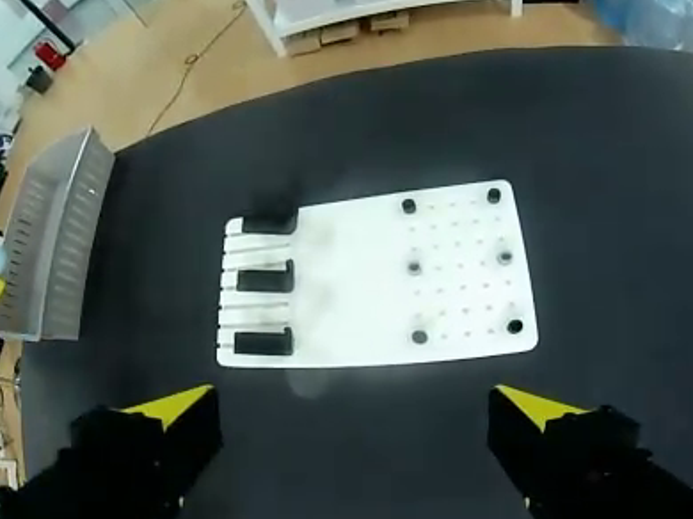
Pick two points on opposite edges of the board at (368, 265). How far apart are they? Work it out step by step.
True size ≈ 15.7 cm
Endpoints: (361, 198), (379, 364)
Size in the image = √((379 − 361)² + (364 − 198)²) = 167 px
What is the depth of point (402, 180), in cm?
36.5
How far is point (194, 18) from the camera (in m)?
2.008
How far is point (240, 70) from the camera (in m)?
1.646
